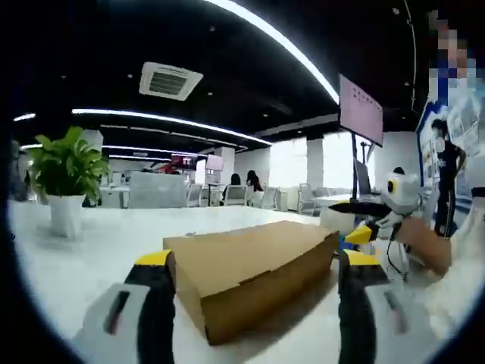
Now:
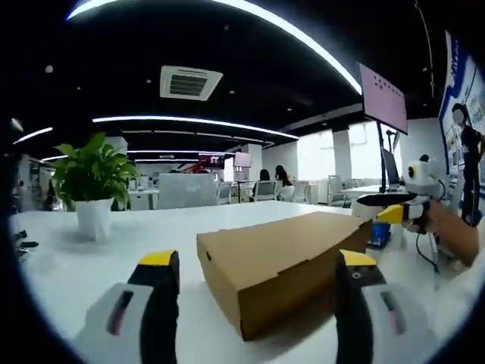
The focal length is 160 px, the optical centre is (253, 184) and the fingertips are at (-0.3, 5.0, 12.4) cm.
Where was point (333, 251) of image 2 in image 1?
[297, 262]
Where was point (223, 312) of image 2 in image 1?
[191, 317]
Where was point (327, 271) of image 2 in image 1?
[291, 281]
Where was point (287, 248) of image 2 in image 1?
[254, 257]
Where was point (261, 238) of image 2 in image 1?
[226, 248]
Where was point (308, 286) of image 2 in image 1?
[270, 296]
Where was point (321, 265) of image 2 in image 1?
[284, 276]
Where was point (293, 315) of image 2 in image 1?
[256, 322]
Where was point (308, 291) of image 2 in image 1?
[270, 301]
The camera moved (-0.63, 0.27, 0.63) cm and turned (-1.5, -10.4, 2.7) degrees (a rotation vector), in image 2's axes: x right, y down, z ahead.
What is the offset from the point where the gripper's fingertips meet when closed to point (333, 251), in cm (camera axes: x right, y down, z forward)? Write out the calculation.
In image 1: (297, 262)
Lens distortion: too large to triangulate
Estimated depth ≈ 16.9 cm
Right of the camera ≈ 9.9 cm
Down from the camera ≈ 8.4 cm
From the fingertips = (right, down, depth) - fingertips = (9.9, 8.4, 16.9) - (-0.3, 5.0, 12.4) = (10.2, 3.4, 4.5) cm
If I closed now, would that point be between the fingertips? no
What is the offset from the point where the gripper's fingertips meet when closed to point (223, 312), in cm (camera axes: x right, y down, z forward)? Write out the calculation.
In image 1: (191, 317)
Lens distortion: too large to triangulate
Estimated depth ≈ 15.6 cm
Right of the camera ≈ -3.9 cm
Down from the camera ≈ 16.9 cm
From the fingertips = (right, down, depth) - fingertips = (-3.9, 16.9, 15.6) - (-0.3, 5.0, 12.4) = (-3.6, 11.9, 3.2) cm
If I closed now, would that point be between the fingertips? no
